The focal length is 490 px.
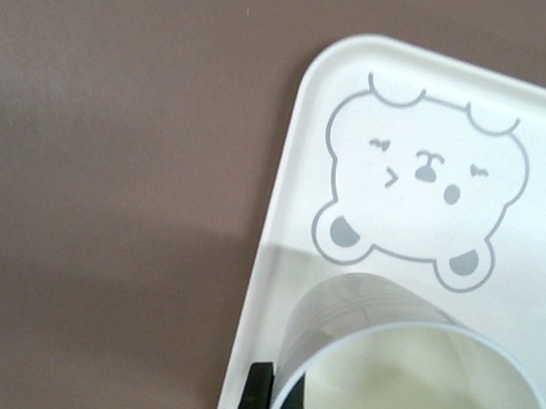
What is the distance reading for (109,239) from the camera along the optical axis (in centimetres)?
22.8

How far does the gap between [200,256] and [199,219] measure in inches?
0.68

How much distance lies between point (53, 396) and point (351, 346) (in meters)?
0.141

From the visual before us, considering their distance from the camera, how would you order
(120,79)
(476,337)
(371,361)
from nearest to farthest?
(476,337) < (371,361) < (120,79)

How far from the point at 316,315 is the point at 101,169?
123 mm

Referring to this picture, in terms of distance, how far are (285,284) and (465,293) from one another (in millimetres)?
89

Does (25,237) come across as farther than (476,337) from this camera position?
Yes

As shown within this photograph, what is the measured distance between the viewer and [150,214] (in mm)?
229

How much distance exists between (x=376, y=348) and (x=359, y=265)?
44mm

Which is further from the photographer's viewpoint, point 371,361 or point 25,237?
point 25,237

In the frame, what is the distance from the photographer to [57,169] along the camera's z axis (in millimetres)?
226

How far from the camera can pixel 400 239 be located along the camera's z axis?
232 mm

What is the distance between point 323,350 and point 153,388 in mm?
145

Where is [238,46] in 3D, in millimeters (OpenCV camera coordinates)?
(-15, -72, 227)

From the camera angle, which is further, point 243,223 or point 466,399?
point 243,223

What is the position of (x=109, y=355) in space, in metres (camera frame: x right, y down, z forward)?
(-0.076, 0.070, 0.231)

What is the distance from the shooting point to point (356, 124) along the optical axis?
8.94 inches

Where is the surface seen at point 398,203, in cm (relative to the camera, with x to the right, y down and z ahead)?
(6.0, 0.0, 23.1)

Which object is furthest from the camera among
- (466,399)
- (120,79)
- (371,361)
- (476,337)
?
(120,79)

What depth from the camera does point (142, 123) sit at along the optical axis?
0.743ft

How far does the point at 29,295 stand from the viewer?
8.97 inches

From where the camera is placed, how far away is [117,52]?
22.4 cm

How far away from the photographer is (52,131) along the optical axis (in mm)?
225
